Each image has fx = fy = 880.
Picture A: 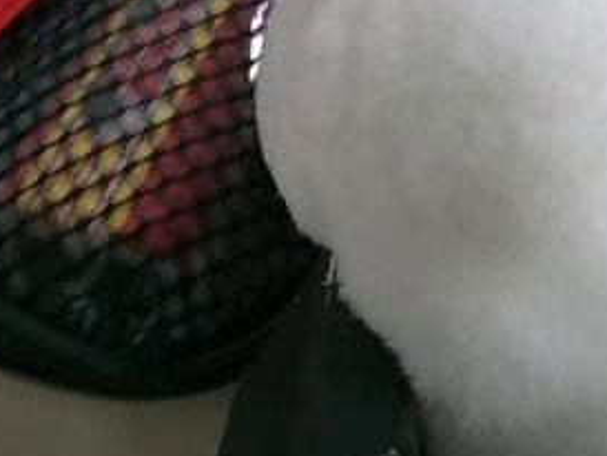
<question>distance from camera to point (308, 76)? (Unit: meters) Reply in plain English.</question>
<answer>Estimated at 0.063 metres.</answer>
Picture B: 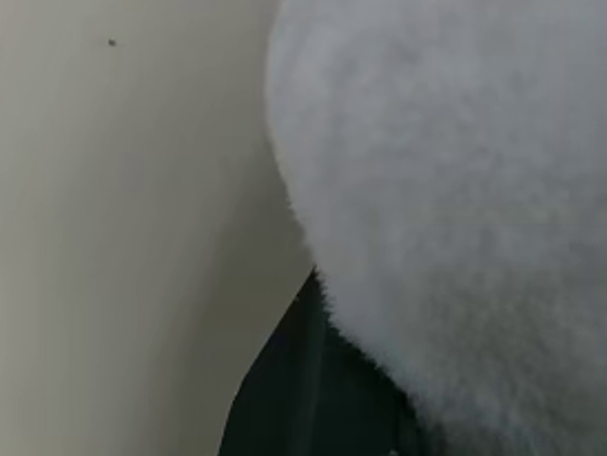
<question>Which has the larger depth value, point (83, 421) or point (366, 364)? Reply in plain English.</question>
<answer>Probably point (83, 421).</answer>
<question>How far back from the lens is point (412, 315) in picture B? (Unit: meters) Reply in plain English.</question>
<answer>0.062 metres, roughly.</answer>
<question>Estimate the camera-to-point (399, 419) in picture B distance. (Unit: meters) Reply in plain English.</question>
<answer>0.064 metres or so.</answer>
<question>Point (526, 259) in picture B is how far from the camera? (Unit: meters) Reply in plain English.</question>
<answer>I'd estimate 0.056 metres.</answer>
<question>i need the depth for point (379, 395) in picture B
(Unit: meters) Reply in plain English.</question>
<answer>About 0.065 metres from the camera.</answer>
